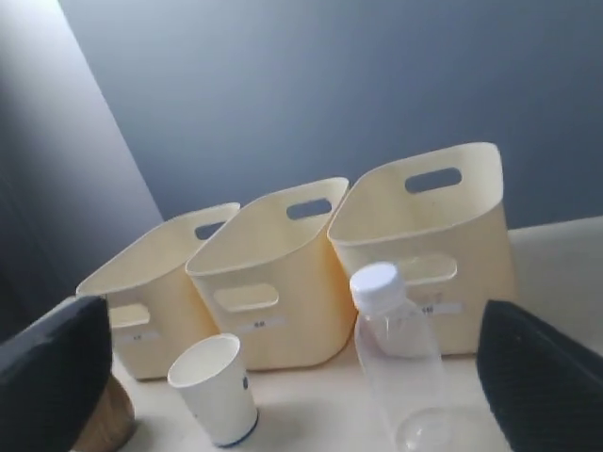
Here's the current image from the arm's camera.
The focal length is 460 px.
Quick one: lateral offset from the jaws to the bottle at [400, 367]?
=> right by 7.8 centimeters
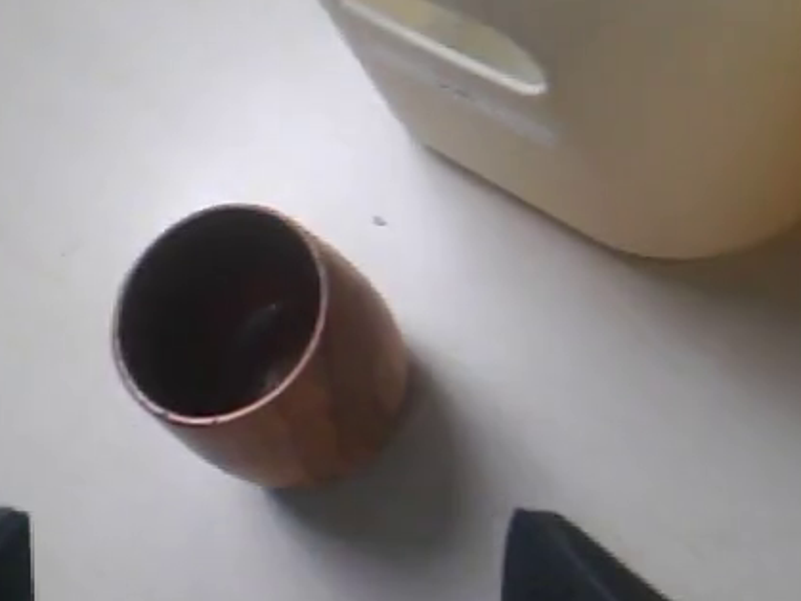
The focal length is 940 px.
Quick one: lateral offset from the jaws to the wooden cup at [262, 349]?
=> left by 0.2 centimeters
